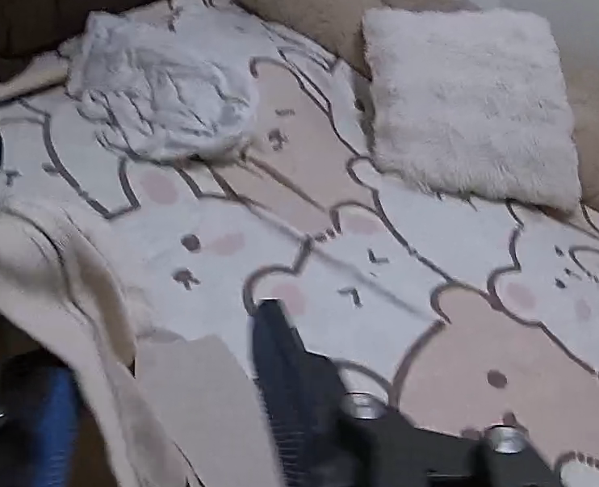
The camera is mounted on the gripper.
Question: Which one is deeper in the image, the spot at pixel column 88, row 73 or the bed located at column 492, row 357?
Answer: spot at pixel column 88, row 73

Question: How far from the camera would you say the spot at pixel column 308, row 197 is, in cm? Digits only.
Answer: 67.9

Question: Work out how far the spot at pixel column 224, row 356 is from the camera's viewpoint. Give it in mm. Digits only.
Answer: 445

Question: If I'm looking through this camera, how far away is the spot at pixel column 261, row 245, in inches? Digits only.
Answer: 23.1

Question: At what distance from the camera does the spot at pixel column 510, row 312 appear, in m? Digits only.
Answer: 0.579

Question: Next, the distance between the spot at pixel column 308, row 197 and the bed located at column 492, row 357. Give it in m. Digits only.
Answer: 0.323

